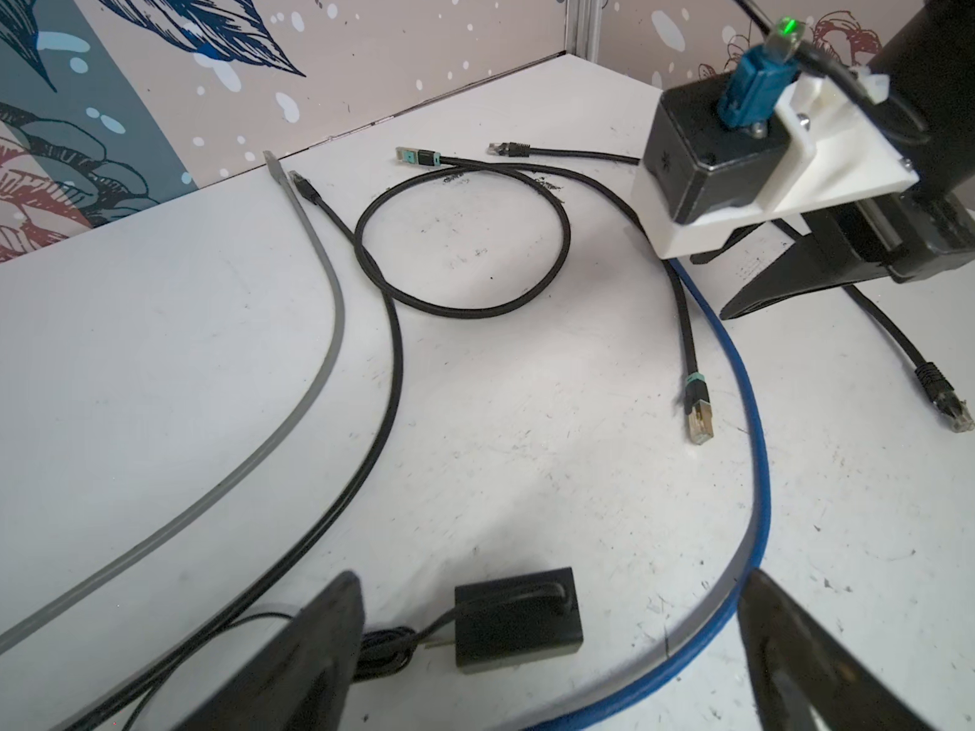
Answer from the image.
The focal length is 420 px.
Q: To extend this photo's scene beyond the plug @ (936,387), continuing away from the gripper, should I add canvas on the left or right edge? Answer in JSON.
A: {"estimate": "right"}
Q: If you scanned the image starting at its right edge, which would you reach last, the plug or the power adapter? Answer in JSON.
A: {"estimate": "the power adapter"}
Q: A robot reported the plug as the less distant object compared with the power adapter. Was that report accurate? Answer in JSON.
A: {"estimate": "no"}
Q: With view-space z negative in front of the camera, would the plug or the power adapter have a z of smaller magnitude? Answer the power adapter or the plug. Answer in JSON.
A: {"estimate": "the power adapter"}
